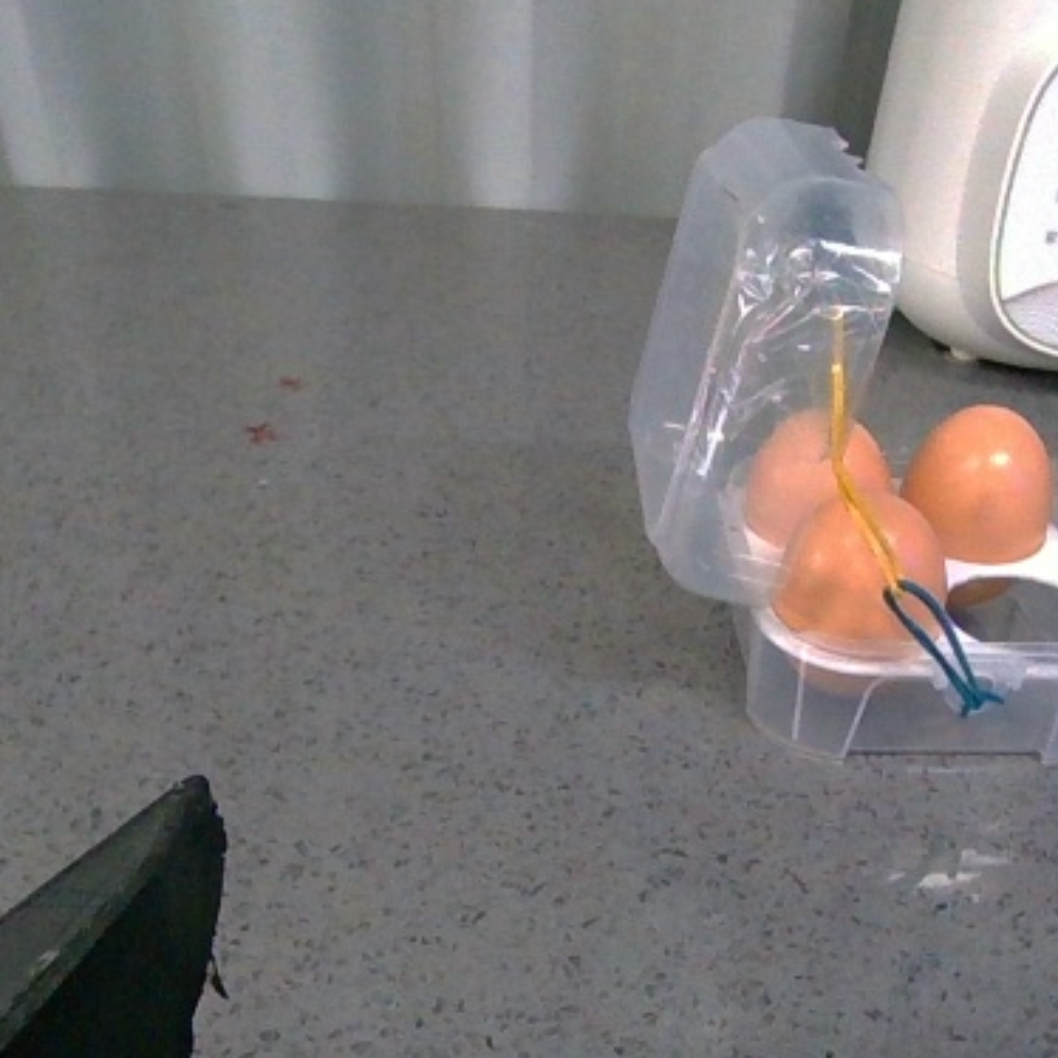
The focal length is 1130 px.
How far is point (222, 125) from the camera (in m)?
0.70
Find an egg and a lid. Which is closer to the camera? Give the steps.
Egg: pixel (793, 502), depth ~ 26.6 cm
Lid: pixel (787, 247), depth ~ 21.8 cm
Comparison: 21.8 < 26.6
Answer: lid
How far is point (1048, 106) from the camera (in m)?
0.42
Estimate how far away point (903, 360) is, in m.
0.53
